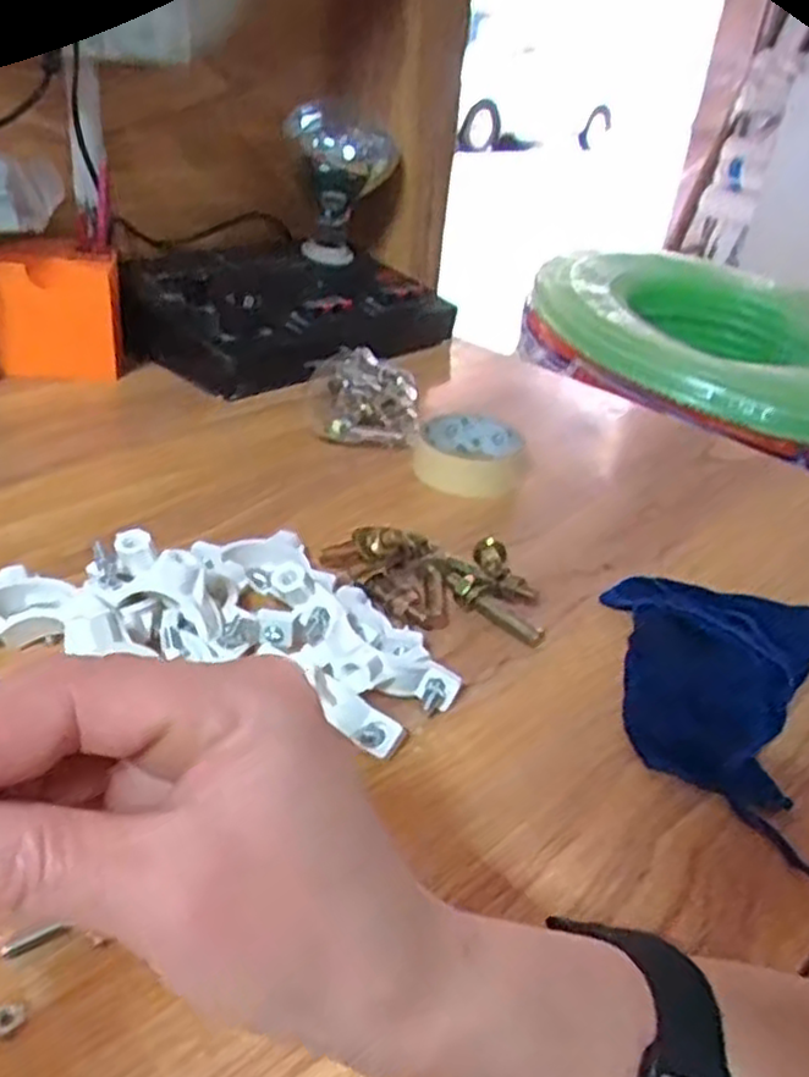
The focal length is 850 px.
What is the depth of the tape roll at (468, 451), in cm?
65.1
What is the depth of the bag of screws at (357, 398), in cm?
72.8
